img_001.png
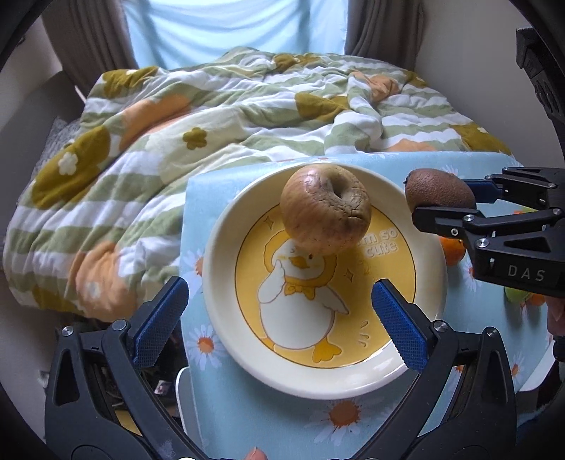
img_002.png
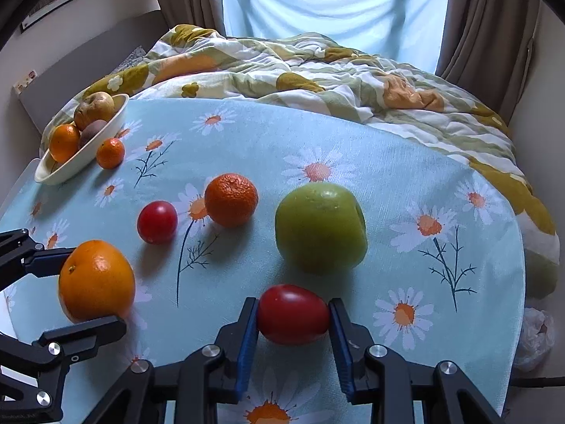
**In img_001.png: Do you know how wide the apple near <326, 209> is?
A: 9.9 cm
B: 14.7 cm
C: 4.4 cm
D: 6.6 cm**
D: 6.6 cm

